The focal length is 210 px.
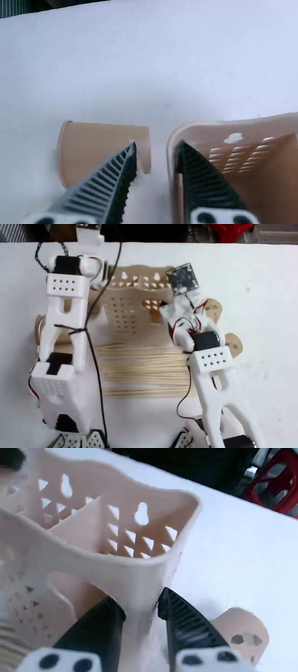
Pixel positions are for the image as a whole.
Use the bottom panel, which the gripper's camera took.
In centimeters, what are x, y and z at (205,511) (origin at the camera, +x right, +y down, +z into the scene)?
(8.5, -7.9, 34.1)

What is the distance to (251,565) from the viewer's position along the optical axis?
309mm

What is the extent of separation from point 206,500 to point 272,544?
125 mm

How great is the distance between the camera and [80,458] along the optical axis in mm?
353

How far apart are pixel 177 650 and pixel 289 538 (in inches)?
13.46

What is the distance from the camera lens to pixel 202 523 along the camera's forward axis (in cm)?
33.0

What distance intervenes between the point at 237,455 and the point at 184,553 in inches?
15.79

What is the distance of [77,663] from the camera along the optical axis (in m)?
0.073

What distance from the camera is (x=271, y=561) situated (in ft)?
1.040

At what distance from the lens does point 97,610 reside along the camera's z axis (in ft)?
0.360

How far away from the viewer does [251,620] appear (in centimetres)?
21.2

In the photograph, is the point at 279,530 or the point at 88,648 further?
the point at 279,530

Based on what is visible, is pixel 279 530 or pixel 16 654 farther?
pixel 279 530

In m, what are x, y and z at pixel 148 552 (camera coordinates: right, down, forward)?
(-0.004, -0.007, 0.189)

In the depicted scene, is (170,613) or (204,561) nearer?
(170,613)

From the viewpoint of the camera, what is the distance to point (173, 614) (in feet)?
0.354

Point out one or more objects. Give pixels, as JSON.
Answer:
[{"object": "basket", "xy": [117, 565]}]

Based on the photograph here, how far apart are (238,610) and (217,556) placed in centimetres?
10.4
